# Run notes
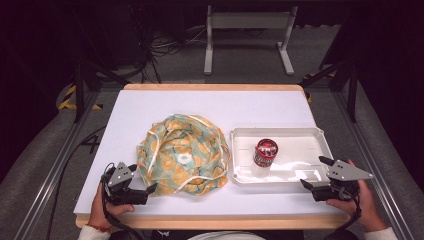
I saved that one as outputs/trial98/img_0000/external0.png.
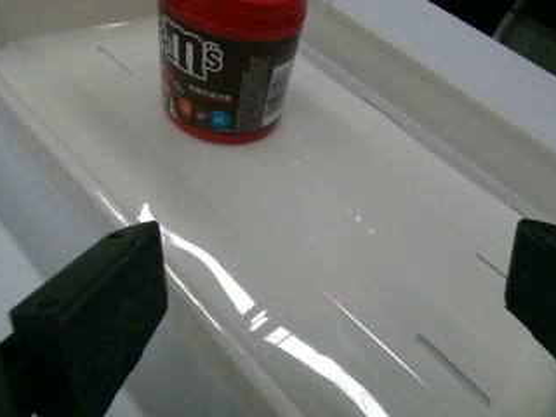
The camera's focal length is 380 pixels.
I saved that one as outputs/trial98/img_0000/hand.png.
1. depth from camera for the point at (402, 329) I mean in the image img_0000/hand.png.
15.8 centimeters
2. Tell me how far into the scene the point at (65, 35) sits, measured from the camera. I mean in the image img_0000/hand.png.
22.7 centimeters
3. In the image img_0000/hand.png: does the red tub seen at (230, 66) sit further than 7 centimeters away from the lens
yes
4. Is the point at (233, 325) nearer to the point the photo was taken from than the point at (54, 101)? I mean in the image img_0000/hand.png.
yes
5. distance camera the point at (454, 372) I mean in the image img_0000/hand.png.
15.0 centimeters
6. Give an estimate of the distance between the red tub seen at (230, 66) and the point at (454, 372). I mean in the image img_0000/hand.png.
15.9 centimeters
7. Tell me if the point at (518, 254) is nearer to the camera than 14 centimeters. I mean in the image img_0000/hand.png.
yes
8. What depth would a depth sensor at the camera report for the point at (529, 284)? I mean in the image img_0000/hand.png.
7.9 centimeters
